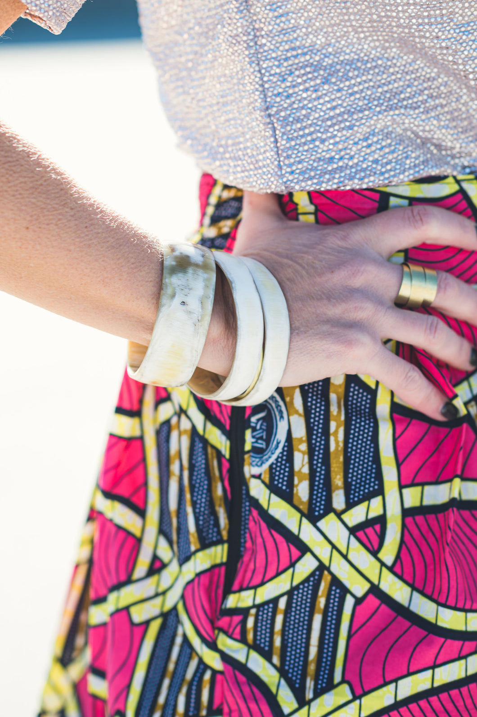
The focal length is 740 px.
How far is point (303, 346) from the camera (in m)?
0.314
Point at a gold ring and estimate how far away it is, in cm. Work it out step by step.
Position in the image: (416, 286)
Opposite edges: (409, 308), (424, 267)
Apparent size = √((424 − 409)² + (308 − 267)²) = 44 px
True size ≈ 2.0 cm
Distance = focal length × true size ÷ apparent size = 740 × 2.0 ÷ 44 = 33.6 cm
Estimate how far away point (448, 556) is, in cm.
31.5
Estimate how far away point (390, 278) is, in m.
0.332
